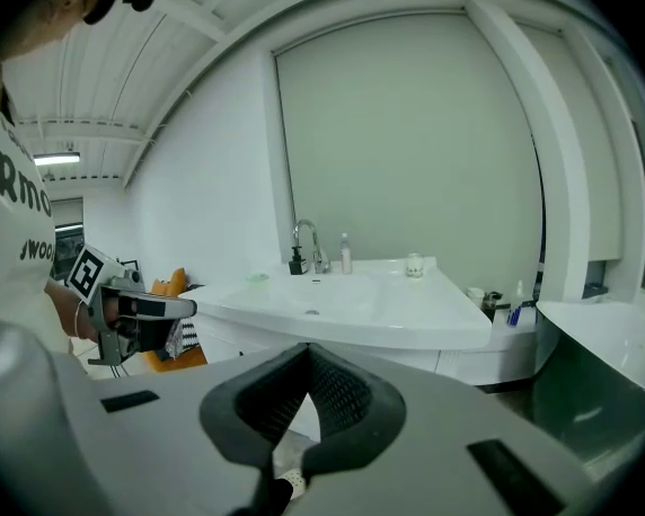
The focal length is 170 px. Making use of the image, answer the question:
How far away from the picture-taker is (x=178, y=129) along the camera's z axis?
1207 mm

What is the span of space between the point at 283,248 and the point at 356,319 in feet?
2.419

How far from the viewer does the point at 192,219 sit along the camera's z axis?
1265 millimetres

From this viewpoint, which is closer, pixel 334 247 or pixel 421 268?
pixel 421 268

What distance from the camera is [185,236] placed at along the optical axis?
4.442 feet

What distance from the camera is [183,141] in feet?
3.922

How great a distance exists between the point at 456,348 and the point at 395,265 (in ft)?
1.641

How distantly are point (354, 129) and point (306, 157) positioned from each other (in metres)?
0.335

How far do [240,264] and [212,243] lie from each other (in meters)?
0.351

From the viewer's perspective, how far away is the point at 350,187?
92.2cm

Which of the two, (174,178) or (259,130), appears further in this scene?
(174,178)

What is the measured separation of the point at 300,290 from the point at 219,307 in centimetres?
29.8

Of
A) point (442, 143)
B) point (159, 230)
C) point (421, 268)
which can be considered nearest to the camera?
point (421, 268)

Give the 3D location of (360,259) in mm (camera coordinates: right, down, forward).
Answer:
(220, 10, 983)

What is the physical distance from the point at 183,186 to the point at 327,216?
4.735 ft

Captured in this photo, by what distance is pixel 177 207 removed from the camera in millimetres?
1356

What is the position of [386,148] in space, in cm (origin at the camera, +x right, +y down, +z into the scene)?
(34.9, -59.3, 80.6)

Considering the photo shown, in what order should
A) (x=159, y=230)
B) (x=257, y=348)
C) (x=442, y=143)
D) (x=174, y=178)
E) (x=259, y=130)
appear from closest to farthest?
(x=257, y=348) → (x=442, y=143) → (x=259, y=130) → (x=174, y=178) → (x=159, y=230)

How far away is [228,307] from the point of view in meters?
0.454

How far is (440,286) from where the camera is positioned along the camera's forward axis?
17.70 inches

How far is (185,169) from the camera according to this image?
1.223 meters

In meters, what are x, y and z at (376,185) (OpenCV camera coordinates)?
(0.293, -0.395, 0.871)

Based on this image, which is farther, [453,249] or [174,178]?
[174,178]
